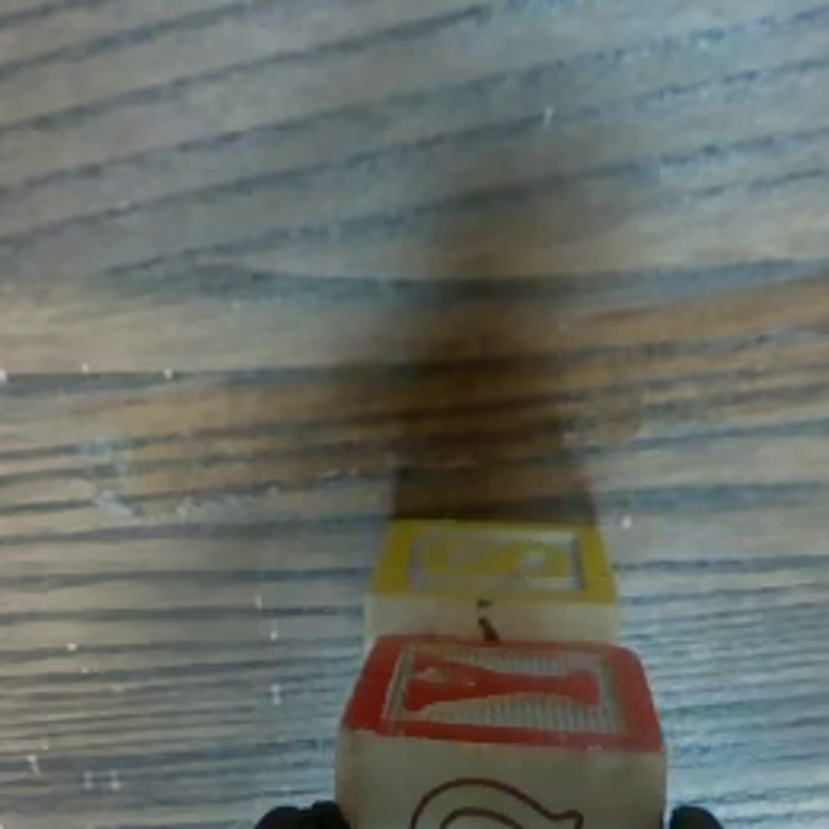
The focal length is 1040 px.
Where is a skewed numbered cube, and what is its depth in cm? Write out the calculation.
Position in the image: (467, 575)
Endpoints: (374, 580), (610, 580)
Apparent span = 610 - 374 = 236 px
Physical span ≈ 2.9 cm
Distance from the camera = focal length × physical span / apparent span = 1040 × 2.9 / 236 = 12.8 cm
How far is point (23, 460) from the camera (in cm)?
15.1
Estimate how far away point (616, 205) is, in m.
0.137
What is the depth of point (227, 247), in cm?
14.1
